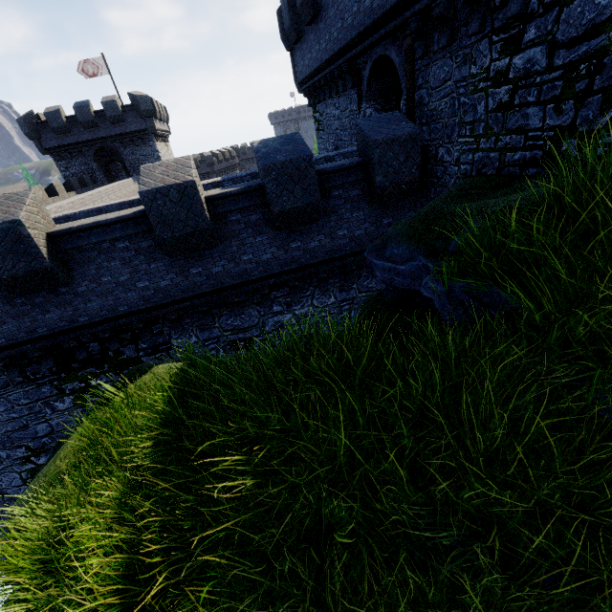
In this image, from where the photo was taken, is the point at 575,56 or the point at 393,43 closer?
the point at 575,56

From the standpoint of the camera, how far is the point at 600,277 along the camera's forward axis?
241 centimetres

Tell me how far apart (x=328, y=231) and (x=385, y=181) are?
2120 mm

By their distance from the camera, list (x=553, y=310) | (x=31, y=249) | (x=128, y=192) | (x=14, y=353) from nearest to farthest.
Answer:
(x=553, y=310)
(x=31, y=249)
(x=14, y=353)
(x=128, y=192)

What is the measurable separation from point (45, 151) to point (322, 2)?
31.2 metres

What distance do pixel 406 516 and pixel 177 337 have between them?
9.57 m

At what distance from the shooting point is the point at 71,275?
819 centimetres

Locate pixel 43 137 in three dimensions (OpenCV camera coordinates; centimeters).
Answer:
(-2481, -1595, 2892)

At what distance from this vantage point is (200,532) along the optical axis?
2693 mm

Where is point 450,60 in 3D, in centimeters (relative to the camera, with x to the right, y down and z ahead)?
(343, -581, 725)

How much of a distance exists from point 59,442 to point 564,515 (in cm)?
806

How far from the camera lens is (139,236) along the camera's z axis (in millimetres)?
8148

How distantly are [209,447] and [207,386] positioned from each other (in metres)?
0.62

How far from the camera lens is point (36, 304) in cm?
831

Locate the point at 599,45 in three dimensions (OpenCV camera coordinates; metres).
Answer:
(4.33, -3.85, 4.52)

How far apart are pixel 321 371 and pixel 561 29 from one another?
6726 mm

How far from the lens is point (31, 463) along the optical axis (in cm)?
1119

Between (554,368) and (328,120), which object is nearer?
(554,368)

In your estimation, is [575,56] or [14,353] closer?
[575,56]

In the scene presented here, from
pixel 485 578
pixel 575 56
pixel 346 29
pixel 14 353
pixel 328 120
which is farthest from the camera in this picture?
pixel 328 120

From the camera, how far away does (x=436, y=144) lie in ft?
28.0

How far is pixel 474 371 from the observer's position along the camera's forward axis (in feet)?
8.79

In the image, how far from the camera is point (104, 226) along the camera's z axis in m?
7.89
